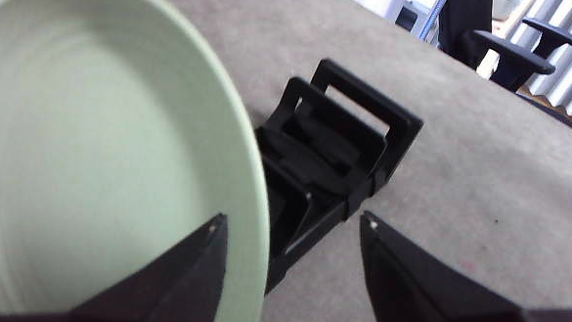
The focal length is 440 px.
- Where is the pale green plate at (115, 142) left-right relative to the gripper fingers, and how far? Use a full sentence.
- Measured sideways from the fingers, the position of the pale green plate at (115, 142) is 8.2 cm to the left.
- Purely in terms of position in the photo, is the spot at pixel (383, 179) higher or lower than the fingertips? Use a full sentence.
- The spot at pixel (383, 179) is higher in the photo.
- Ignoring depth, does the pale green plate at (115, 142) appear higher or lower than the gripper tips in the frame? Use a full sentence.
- The pale green plate at (115, 142) is higher in the frame.
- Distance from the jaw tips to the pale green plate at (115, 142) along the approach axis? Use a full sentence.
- Counting only the direction the gripper points, the pale green plate at (115, 142) is ahead of the jaw tips by 7.6 cm.
